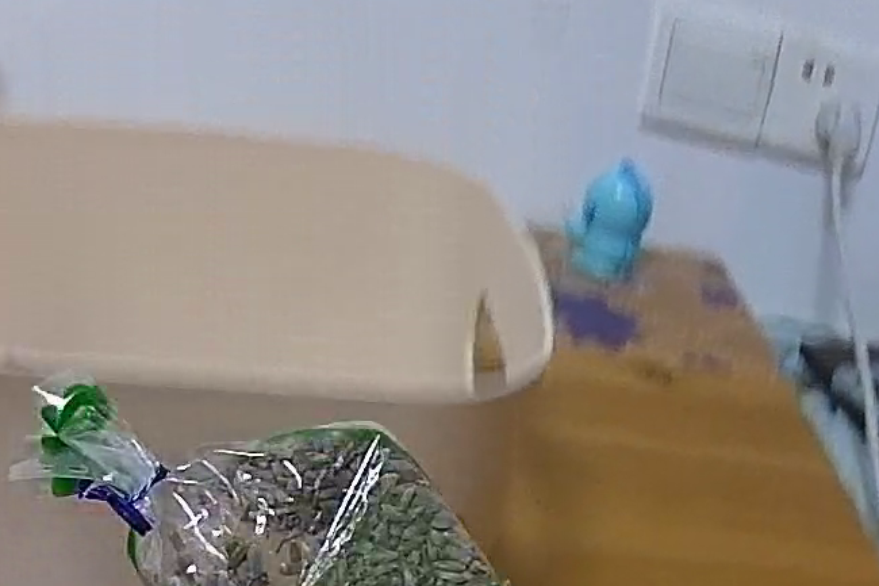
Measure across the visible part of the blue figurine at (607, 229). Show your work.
Physical size ≈ 7.7 cm
Opposite edges: (585, 275), (638, 169)
Size in pixels = √((638 - 585)² + (275 - 169)²) = 119 px
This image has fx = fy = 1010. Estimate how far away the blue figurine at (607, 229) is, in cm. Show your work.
Distance from the camera = focal length × physical size / size in pixels = 1010 × 7.7 / 119 = 65.4 cm
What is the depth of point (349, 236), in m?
0.40
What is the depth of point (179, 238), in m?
0.41
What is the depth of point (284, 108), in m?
0.69
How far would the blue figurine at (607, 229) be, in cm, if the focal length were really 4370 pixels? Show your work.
Distance from the camera = focal length × physical size / size in pixels = 4370 × 7.7 / 119 = 282.8 cm
